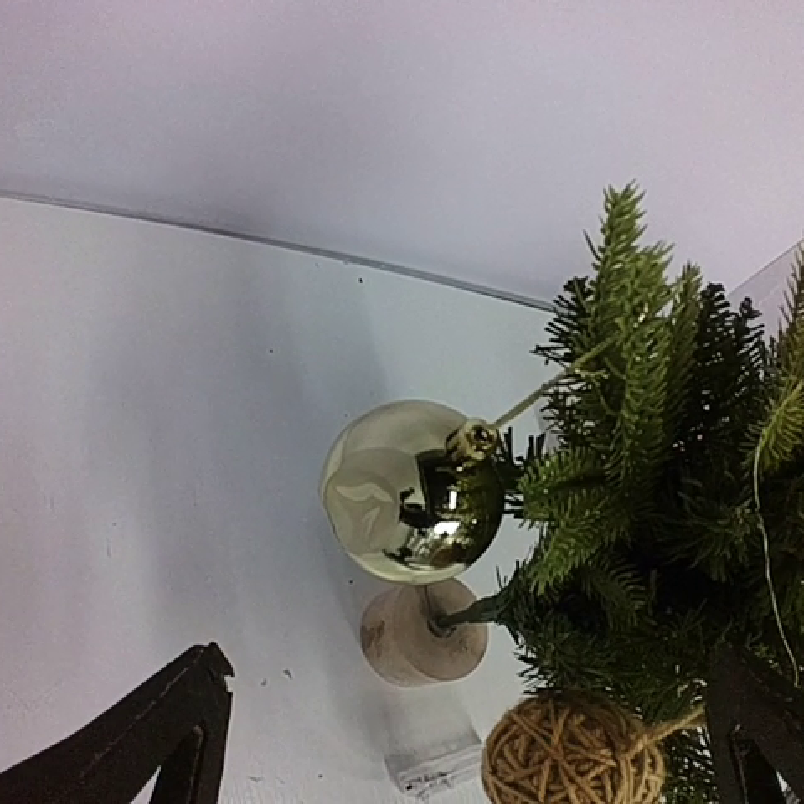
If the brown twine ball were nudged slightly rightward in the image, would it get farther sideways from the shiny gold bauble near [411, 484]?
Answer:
Yes.
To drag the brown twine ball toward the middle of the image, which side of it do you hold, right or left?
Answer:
Left.
